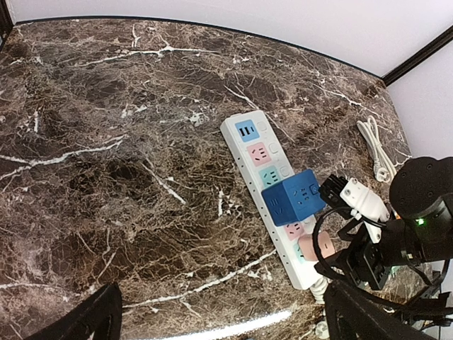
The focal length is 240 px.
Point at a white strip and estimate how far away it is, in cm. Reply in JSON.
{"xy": [236, 329], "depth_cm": 30.9}
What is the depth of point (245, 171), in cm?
37.4
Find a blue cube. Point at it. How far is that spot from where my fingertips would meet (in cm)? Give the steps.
Where the fingertips would meet: pixel (226, 299), depth ≈ 9.2 cm
Blue cube: pixel (291, 200), depth ≈ 30.2 cm
Ahead = object depth − fingertip depth = 30.2 − 9.2 = 21.0 cm
Right of the fingertips ≈ 8.9 cm
Down from the fingertips ≈ -1.6 cm
Total distance = √(ahead² + right² + down²) = √(21.0² + 8.9² + (-1.6)²) = 22.9 cm
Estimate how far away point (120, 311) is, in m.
0.090
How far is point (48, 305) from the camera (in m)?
0.235
